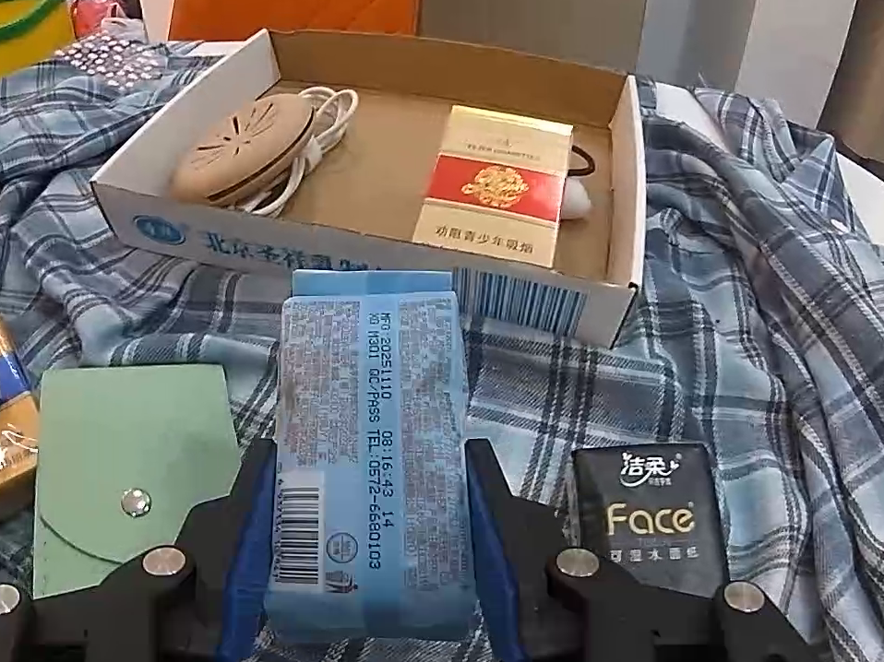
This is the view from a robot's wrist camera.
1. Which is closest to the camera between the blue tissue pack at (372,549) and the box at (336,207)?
The blue tissue pack.
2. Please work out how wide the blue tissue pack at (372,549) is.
3.7 centimetres.
